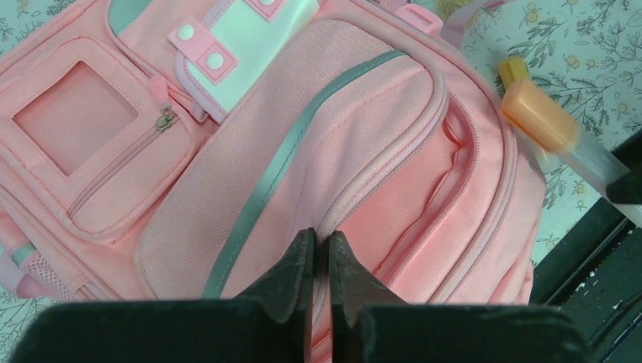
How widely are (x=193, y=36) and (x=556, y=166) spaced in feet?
1.14

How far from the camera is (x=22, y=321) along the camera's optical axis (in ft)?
1.12

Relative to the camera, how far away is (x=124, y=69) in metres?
0.27

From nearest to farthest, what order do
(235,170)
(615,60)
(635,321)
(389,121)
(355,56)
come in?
1. (389,121)
2. (355,56)
3. (235,170)
4. (635,321)
5. (615,60)

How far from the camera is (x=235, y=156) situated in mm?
217

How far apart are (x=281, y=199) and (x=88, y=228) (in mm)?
150

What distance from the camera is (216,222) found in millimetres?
211

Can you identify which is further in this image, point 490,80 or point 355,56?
point 490,80

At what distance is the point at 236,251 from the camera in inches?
7.12

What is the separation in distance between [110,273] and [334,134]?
18.0 centimetres

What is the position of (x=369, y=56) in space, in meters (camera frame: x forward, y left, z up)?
(0.193, -0.026, 0.066)

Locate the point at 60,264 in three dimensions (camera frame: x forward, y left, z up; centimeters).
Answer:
(23.6, 17.1, -5.4)

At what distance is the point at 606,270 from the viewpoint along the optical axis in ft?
1.11

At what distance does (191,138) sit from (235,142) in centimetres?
5.2

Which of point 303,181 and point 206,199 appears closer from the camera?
point 303,181

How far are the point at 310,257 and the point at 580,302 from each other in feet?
1.15

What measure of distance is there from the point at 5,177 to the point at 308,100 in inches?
8.73

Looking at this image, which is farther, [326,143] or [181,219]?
[181,219]

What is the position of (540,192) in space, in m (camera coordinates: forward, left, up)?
(0.228, -0.141, -0.007)

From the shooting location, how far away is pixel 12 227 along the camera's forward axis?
0.26m

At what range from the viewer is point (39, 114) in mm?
276

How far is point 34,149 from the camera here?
0.26 m

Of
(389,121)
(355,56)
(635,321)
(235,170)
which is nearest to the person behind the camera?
(389,121)
